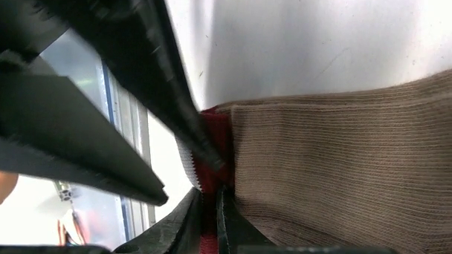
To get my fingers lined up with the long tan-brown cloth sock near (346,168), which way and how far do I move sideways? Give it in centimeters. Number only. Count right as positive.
4.9
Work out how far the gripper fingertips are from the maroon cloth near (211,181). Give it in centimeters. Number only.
1.5
